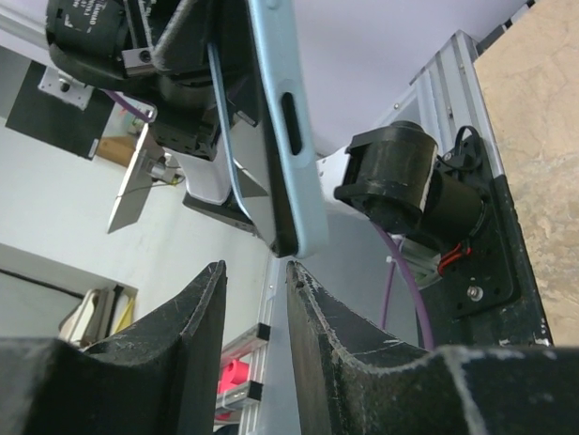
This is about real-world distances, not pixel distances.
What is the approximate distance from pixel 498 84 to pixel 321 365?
0.504 meters

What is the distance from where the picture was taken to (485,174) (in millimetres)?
426

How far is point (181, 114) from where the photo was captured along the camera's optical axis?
314 mm

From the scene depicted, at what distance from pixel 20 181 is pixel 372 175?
2754 millimetres

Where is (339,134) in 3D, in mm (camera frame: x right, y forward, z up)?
(89, 751, 150)

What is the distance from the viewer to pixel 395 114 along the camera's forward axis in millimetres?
658

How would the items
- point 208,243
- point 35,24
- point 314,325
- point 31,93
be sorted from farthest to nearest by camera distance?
point 208,243 > point 31,93 > point 35,24 > point 314,325

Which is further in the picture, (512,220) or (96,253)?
(96,253)

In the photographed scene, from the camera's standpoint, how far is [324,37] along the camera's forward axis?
1.994 feet

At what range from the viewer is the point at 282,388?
646 mm

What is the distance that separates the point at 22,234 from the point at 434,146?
2593 mm

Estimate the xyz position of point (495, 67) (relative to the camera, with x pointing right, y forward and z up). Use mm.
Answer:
(238, 491, 174)

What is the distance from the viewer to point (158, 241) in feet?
8.964

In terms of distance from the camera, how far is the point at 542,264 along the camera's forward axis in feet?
1.137

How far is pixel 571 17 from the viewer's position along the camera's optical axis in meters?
0.417

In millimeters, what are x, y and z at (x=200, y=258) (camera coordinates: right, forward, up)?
(-635, 2849, -292)

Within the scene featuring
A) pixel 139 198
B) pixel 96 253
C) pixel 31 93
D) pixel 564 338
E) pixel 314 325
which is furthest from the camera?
pixel 96 253

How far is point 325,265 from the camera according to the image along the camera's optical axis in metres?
0.677

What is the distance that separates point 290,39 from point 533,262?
12.99 inches

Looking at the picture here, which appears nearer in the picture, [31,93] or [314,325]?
[314,325]

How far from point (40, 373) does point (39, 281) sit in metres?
2.934

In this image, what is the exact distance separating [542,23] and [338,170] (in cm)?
27.5

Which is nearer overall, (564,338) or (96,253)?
(564,338)
